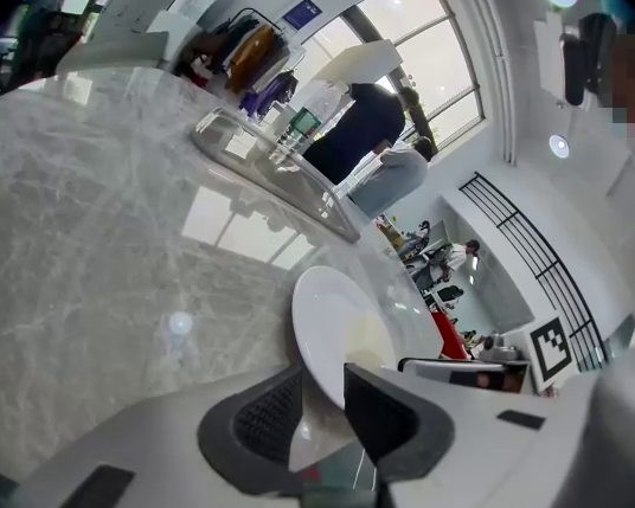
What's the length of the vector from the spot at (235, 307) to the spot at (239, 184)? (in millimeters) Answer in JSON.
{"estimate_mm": 155}

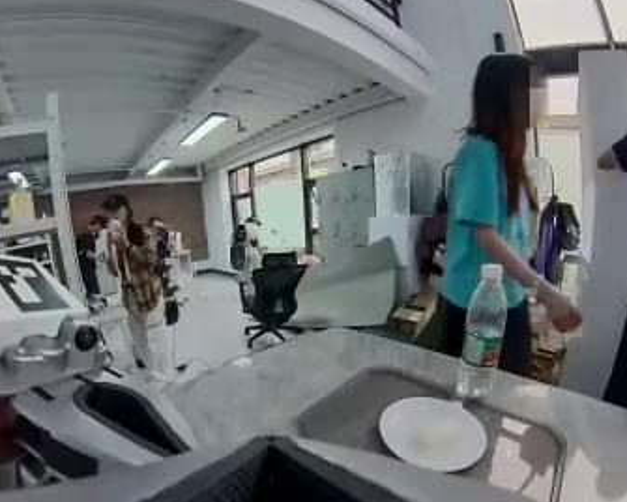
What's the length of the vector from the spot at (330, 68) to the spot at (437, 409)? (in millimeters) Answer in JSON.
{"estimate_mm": 3426}

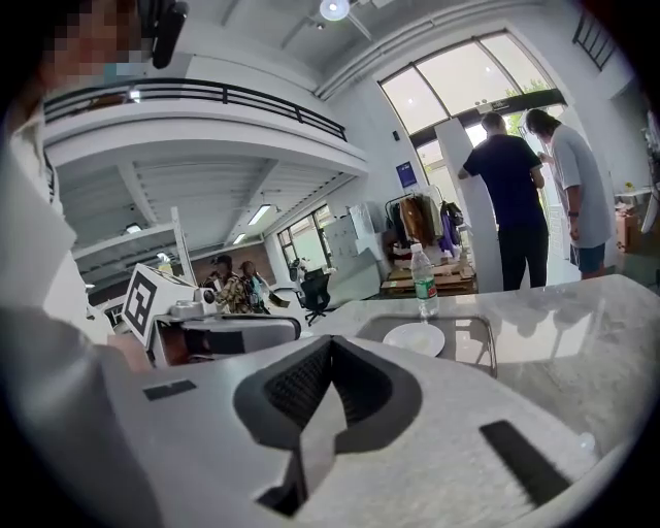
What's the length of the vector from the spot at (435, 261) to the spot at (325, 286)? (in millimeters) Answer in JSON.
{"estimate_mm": 2005}

